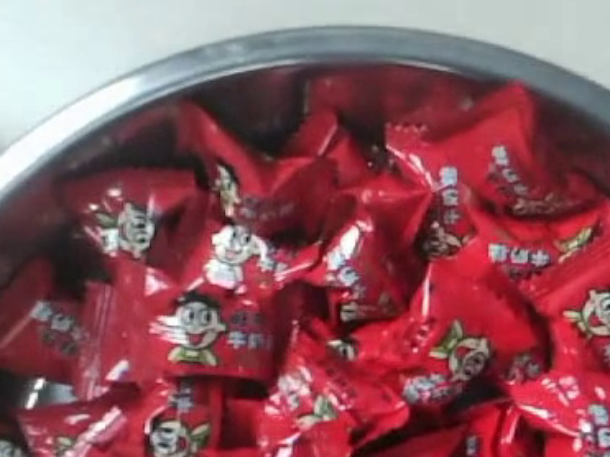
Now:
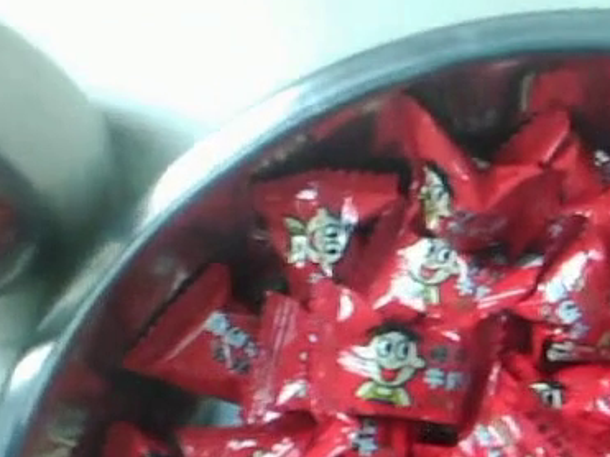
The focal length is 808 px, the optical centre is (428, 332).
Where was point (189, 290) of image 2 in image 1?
[14, 283]
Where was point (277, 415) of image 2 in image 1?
[106, 389]
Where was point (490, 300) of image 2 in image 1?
[286, 273]
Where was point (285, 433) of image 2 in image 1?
[114, 403]
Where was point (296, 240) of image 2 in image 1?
[109, 233]
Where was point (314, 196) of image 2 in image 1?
[120, 193]
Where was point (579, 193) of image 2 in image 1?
[353, 179]
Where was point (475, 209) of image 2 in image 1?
[260, 195]
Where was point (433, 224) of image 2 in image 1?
[230, 211]
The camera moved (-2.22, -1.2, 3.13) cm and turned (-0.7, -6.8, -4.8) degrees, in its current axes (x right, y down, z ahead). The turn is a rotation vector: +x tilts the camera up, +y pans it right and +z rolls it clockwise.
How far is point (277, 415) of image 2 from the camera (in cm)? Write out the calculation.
Match in image 1: (106, 389)
Lens distortion: small
Corrected for the turn = (106, 389) rotated by (0.7, 6.8, 4.8) degrees = (210, 355)
Parallax in x = 210 − 277 = -67 px
Pixels from centre = 210 − 428 = -218 px
Depth = (focal length × move right − pixels from centre × move ahead) / parallax = (808 × (-2.22) − (-218) × 3.13) / (-67) = (-1793.76 − (-682.34)) / (-67) = -1111.42 / (-67) = 16.6 cm
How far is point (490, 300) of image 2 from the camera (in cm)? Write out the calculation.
Match in image 1: (286, 273)
Lens distortion: small
Corrected for the turn = (286, 273) rotated by (0.7, 6.8, 4.8) degrees = (389, 256)
Parallax in x = 389 − 490 = -101 px
Pixels from centre = 389 − 428 = -39 px
Depth = (focal length × move right − pixels from centre × move ahead) / parallax = (808 × (-2.22) − (-39) × 3.13) / (-101) = (-1793.76 − (-122.07)) / (-101) = -1671.69 / (-101) = 16.6 cm
